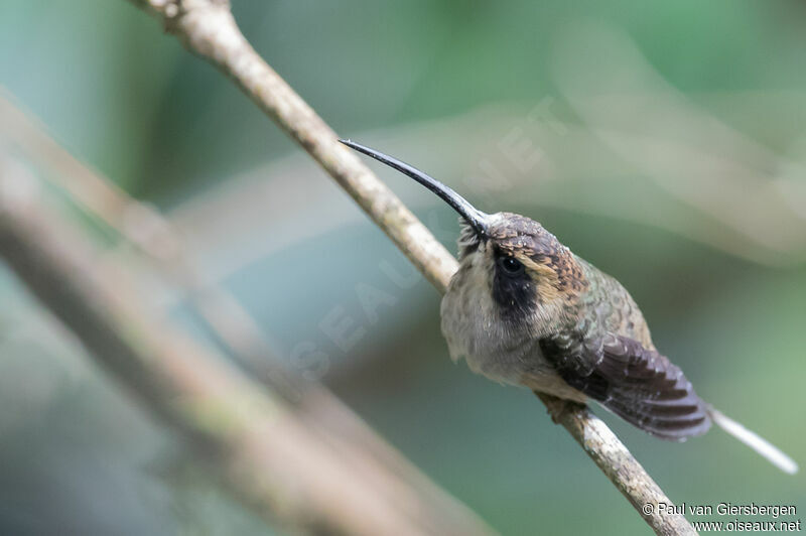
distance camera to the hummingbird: 20.7 centimeters.
